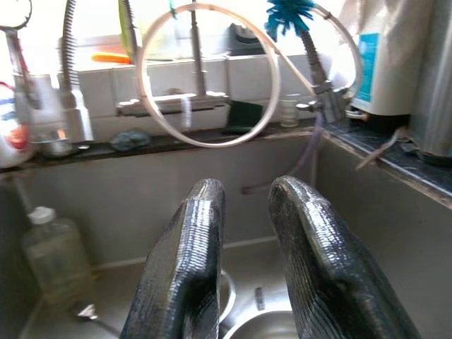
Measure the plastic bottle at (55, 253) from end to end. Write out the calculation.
Actual span ≈ 17.9 cm
Endpoints: (36, 207), (76, 302)
Apparent span = √((76 − 36)² + (302 − 207)²) = 103 px
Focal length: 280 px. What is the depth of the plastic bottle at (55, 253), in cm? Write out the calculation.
Distance = focal length × actual span ÷ apparent span = 280 × 17.9 ÷ 103 = 48.7 cm
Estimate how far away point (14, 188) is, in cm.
44.8
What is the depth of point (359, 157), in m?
0.399
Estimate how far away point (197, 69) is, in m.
0.460
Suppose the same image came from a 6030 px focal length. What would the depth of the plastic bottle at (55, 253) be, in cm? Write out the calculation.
Distance = focal length × actual span ÷ apparent span = 6030 × 17.9 ÷ 103 = 1047.9 cm
